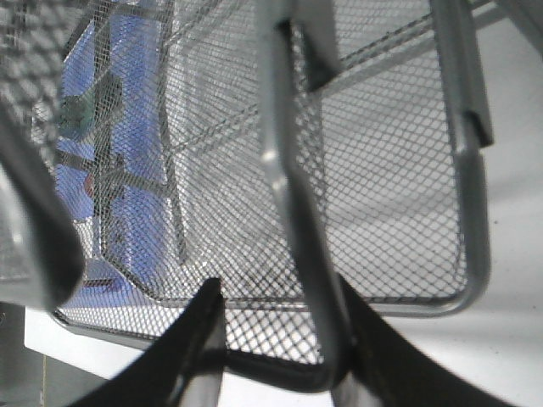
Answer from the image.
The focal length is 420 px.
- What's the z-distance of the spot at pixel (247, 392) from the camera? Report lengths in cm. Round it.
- 28cm.
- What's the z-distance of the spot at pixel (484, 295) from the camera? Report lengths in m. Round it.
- 0.17m.
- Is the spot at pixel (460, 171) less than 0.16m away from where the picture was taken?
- Yes.
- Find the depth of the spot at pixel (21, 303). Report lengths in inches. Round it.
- 3in.
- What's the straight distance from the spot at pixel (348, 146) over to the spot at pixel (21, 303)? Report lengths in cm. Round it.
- 18cm.
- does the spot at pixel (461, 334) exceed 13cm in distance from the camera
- Yes.
